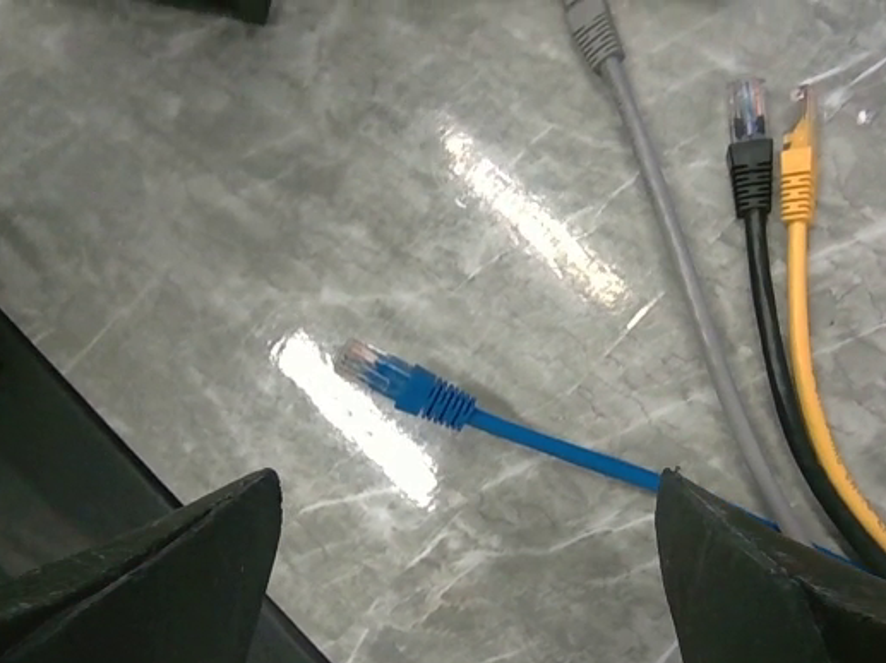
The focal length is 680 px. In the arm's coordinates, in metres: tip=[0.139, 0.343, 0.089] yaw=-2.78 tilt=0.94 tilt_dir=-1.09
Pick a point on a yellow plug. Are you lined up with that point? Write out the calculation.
Yellow plug: pixel (801, 153)
Spot straight below the gripper: (513, 474)
Offset right in the image ≈ 0.090 m
Offset up in the image ≈ 0.099 m
Image right, in the arm's axes = (cos(yaw), sin(yaw)) = (cos(-2.78), sin(-2.78)) = (-0.935, -0.354)
Image up, in the arm's axes = (-sin(yaw), cos(yaw)) = (0.354, -0.935)
Move = offset right · image right + offset up · image up = 0.090 · (-0.935, -0.354) + 0.099 · (0.354, -0.935) = (-0.049, -0.124) m
Target = tip + move = (0.139, 0.343) + (-0.049, -0.124) = (0.090, 0.219) m
Distance to move = √((-0.049)² + (-0.124)²) = 0.133 m
Lined up (within 0.02 m)? 0.133 ≥ 0.02, so no
